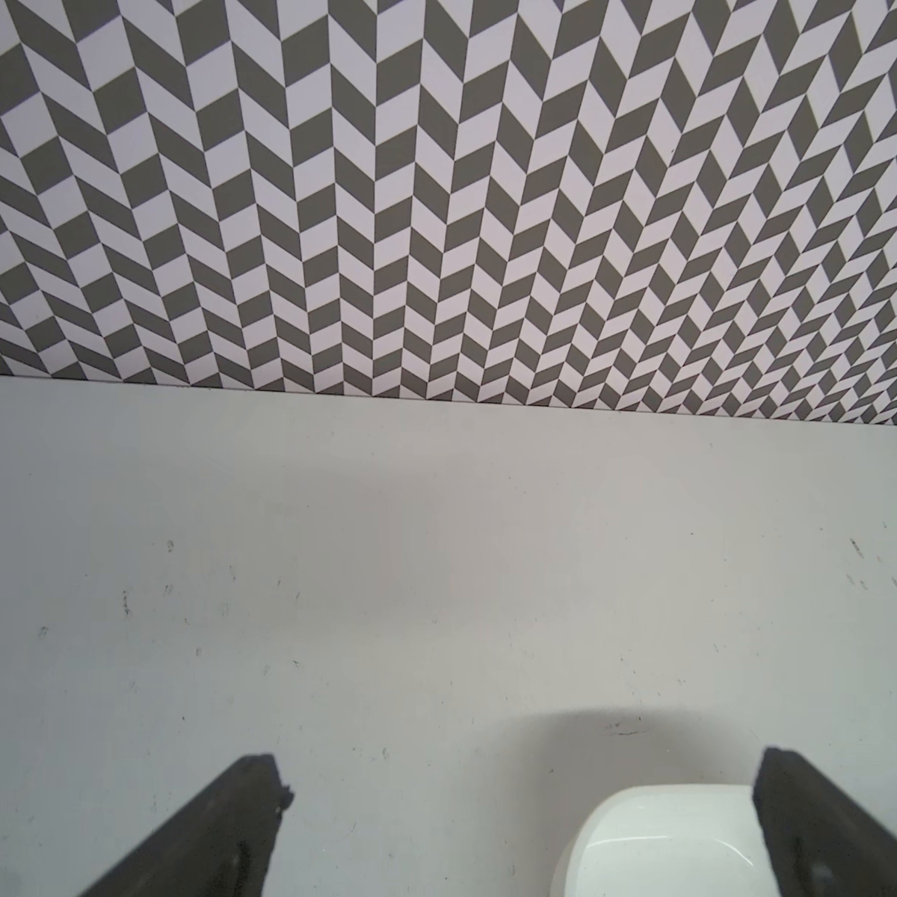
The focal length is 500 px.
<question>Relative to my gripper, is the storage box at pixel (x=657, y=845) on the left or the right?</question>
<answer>The answer is right.</answer>
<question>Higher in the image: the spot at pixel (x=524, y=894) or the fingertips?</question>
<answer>In the image, the fingertips appear higher than the spot at pixel (x=524, y=894).</answer>
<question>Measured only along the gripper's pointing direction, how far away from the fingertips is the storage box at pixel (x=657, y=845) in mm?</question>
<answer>116 millimeters or so.</answer>
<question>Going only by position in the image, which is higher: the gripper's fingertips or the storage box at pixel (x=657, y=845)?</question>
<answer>In the image, the gripper's fingertips appear higher than the storage box at pixel (x=657, y=845).</answer>
